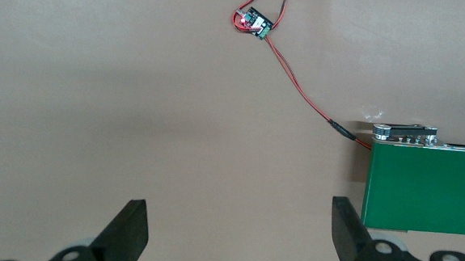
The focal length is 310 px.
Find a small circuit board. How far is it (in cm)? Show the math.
Location: (254, 20)
Opposite edges: (244, 13), (267, 33)
Size in the image = √((267 - 244)² + (33 - 13)²) = 30 px
True size ≈ 5.2 cm
Distance = focal length × true size / size in the image = 310 × 5.2 / 30 = 53.7 cm
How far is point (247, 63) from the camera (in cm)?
55.5
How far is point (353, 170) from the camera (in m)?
0.588
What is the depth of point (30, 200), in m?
0.579
